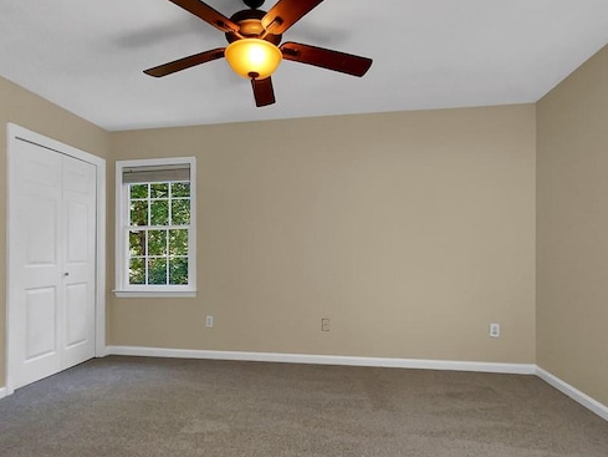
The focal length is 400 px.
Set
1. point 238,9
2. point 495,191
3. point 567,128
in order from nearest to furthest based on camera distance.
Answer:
point 238,9
point 567,128
point 495,191

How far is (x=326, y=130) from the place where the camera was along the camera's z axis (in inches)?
159

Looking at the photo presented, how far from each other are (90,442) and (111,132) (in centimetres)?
325

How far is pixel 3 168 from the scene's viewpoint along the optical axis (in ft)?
9.85

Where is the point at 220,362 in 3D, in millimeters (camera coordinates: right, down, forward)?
(-833, 1340, 3957)

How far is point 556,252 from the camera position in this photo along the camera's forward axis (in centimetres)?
331

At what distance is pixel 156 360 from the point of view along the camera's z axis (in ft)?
13.3

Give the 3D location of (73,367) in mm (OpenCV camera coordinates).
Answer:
(-2197, 1329, 3751)

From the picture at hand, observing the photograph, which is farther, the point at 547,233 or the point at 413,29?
the point at 547,233

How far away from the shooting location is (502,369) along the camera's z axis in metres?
3.70

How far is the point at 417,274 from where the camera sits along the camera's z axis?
12.6 feet

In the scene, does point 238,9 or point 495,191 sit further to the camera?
point 495,191

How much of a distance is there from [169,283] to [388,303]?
92.3 inches

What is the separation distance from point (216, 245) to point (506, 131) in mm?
3022

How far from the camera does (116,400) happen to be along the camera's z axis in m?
2.94

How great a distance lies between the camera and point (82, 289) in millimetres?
3976

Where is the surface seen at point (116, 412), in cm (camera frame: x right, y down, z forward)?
(-129, 127, 271)

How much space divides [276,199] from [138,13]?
2156mm

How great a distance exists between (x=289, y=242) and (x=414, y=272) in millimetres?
1261

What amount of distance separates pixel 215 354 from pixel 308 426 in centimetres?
185

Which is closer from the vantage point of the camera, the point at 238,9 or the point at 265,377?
the point at 238,9

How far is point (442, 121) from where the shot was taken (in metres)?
3.87

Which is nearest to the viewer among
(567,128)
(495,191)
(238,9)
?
(238,9)
